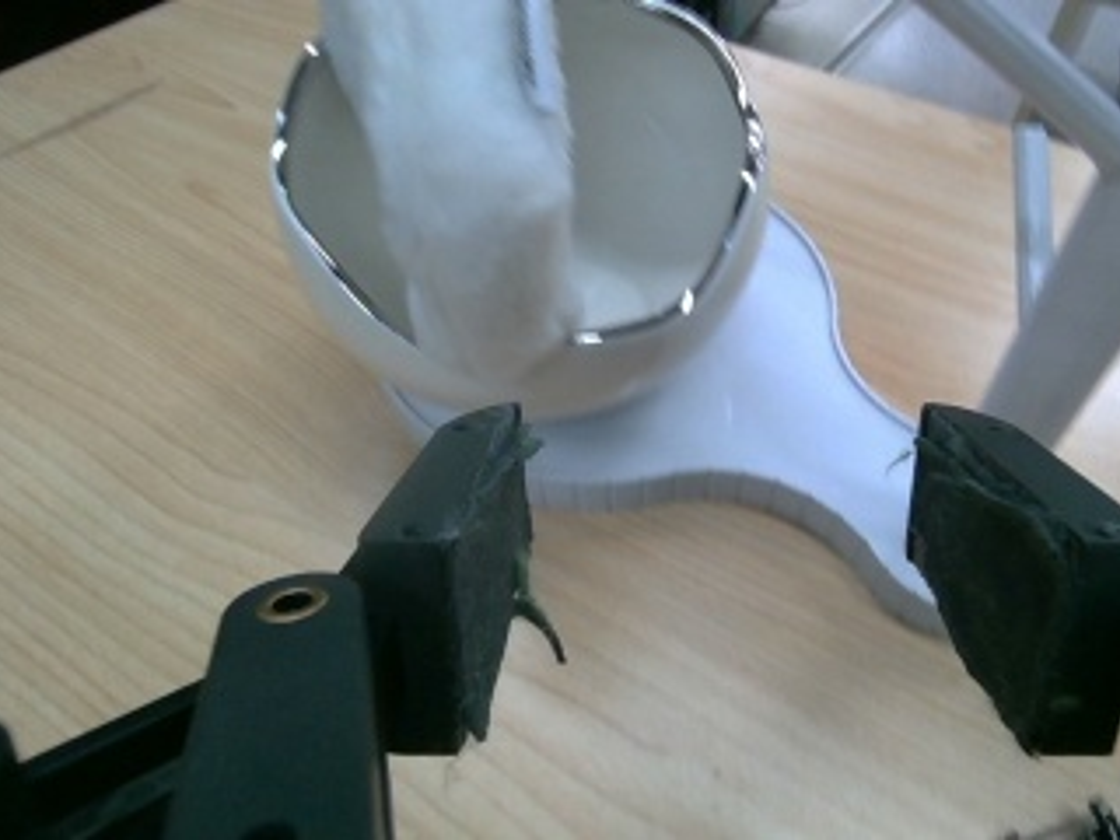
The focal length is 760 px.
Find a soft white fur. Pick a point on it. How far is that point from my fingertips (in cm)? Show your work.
Where the fingertips would meet: at (719, 464), depth ≈ 11.2 cm
Soft white fur: at (467, 145), depth ≈ 12.3 cm
Forward = object depth - fingertip depth = 12.3 - 11.2 = 1.1 cm
Right of the fingertips ≈ -4.0 cm
Down from the fingertips ≈ -5.1 cm
Straight-line distance = √(forward² + right² + down²) = √(1.1² + (-4.0)² + (-5.1)²) = 6.6 cm
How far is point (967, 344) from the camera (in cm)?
28.4
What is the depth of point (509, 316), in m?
0.151
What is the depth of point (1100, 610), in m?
0.069
